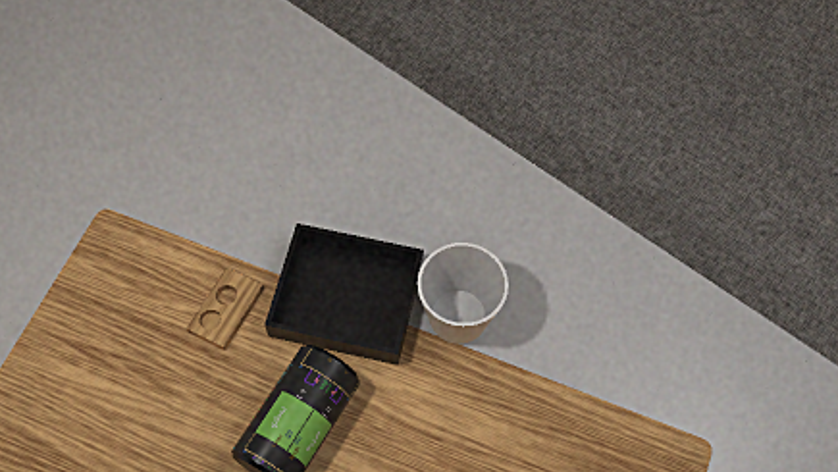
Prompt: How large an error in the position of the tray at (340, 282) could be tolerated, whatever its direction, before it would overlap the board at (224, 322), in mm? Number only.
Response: 19

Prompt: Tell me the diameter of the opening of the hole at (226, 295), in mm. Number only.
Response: 22

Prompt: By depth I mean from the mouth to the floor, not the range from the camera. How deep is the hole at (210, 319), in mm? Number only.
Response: 8

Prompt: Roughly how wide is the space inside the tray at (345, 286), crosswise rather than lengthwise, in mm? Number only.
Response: 103

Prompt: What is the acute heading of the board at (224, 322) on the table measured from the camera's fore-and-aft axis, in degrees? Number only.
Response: 25

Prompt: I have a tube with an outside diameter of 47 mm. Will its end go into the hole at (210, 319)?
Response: No

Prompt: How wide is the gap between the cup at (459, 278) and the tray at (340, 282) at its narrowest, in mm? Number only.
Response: 13

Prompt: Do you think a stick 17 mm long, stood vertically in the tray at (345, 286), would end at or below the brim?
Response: Yes

